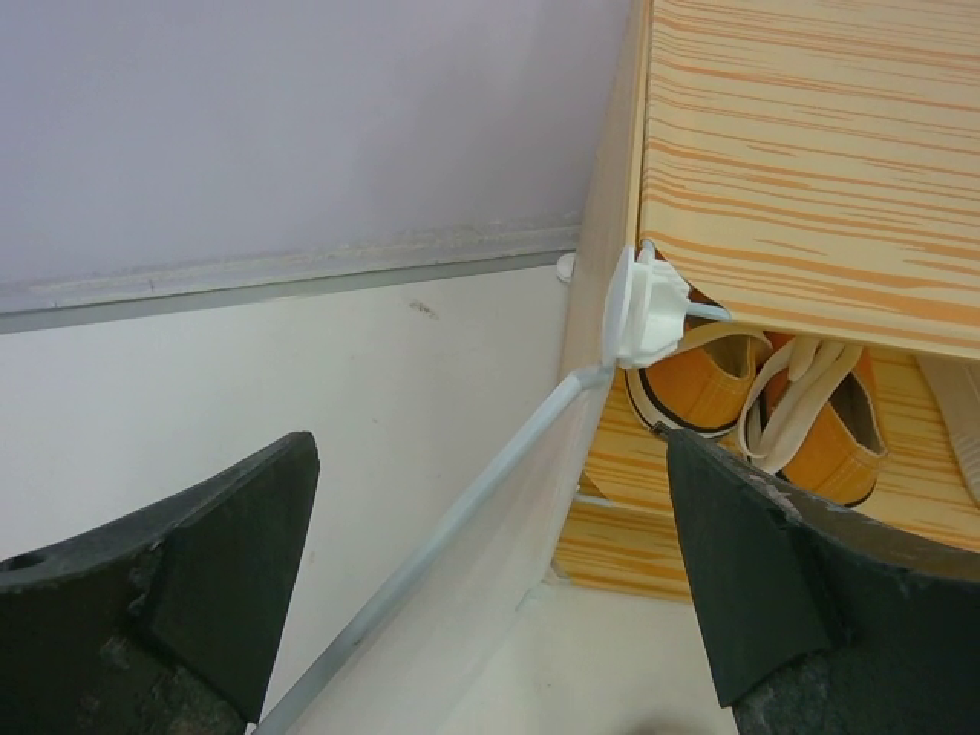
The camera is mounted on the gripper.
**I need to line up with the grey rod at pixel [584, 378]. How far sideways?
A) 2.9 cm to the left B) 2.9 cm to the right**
B

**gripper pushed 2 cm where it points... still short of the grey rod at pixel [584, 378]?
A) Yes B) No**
A

